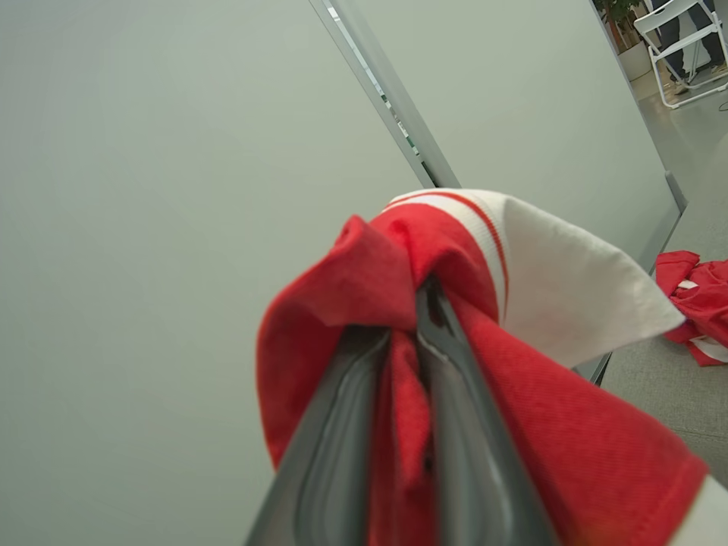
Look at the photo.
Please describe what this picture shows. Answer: A dark two-fingered gripper holds a piece of red and white fabric in front of a pale panelled surface, with more red fabric lying to the right and a chair and a plant in the background.
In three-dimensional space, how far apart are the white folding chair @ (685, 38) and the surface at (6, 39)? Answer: approx 421.9 cm
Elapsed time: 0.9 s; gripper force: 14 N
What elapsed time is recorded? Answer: 0.9 s
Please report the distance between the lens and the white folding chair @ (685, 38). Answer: Somewhere near 270.3 cm.
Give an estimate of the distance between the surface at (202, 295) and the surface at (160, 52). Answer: The distance is about 30.1 cm.
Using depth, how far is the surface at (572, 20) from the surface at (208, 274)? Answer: I get 108.2 cm.
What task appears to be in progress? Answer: The gripper appears to be picking up or moving a red and white cloth item.
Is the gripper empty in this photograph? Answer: No, it is not.
